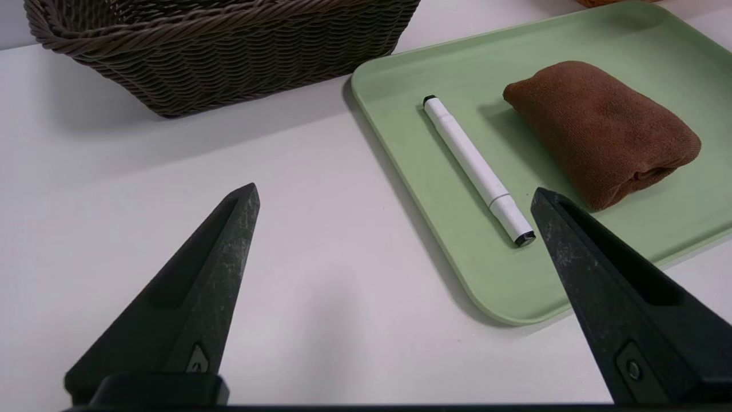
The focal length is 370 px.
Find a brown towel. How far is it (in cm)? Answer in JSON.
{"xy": [619, 142], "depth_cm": 25.0}
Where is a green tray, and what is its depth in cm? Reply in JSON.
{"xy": [626, 36], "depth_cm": 39.9}
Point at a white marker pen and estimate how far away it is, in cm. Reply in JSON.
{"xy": [492, 189], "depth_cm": 26.8}
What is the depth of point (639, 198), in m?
0.283
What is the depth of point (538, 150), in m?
0.309
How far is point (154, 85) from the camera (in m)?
0.280
